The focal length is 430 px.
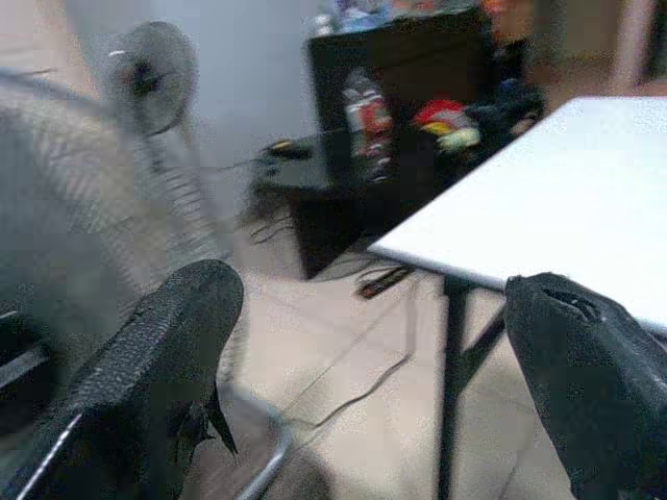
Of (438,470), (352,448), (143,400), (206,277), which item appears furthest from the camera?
(352,448)

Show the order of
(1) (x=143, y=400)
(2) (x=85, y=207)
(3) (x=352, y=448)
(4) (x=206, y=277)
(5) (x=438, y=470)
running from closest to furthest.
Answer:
(1) (x=143, y=400), (4) (x=206, y=277), (2) (x=85, y=207), (5) (x=438, y=470), (3) (x=352, y=448)

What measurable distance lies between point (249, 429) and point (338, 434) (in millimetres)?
395

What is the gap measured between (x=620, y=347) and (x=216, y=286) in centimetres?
7.0

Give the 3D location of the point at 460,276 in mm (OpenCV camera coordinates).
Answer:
(108, 22, 376)

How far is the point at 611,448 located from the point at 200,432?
2.71 inches

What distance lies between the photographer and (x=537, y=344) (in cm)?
8.5

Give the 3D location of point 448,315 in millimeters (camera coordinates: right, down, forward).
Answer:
(120, 69, 462)

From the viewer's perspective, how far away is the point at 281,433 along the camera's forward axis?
1.794ft

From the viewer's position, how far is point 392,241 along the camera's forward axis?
436 millimetres

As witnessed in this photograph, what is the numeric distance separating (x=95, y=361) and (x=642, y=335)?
0.085m

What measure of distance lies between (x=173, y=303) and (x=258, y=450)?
0.526 metres

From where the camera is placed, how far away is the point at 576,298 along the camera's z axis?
77 millimetres

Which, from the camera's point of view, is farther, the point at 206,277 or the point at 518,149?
the point at 518,149

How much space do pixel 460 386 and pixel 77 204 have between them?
445 millimetres

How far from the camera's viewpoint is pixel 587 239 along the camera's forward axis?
406 mm

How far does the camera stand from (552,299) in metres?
0.081

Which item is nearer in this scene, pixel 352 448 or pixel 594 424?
pixel 594 424

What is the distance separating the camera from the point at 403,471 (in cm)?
82.2

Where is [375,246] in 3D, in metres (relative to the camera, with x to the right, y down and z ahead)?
(0.038, -0.006, 0.433)

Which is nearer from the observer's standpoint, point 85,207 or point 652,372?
point 652,372

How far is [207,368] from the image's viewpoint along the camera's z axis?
0.079 metres

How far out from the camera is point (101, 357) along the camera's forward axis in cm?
6.2
